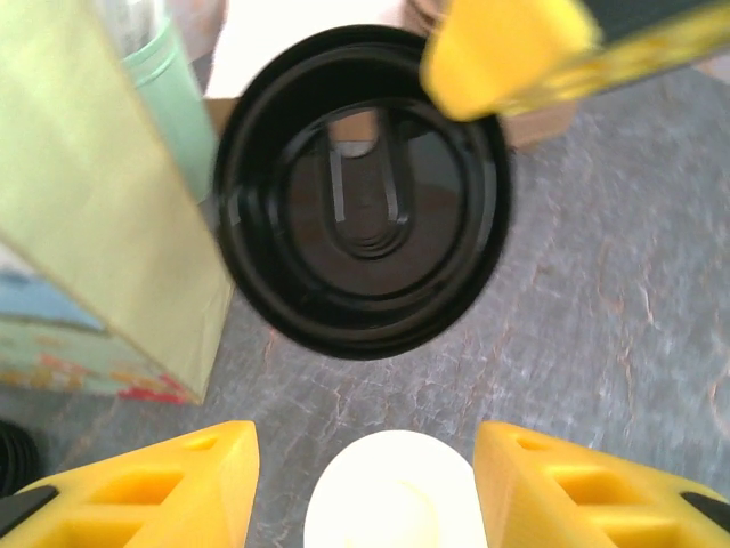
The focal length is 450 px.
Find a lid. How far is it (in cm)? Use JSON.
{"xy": [363, 202], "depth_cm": 13.6}
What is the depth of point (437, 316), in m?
0.12
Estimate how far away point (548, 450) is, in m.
0.08
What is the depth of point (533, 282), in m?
0.39
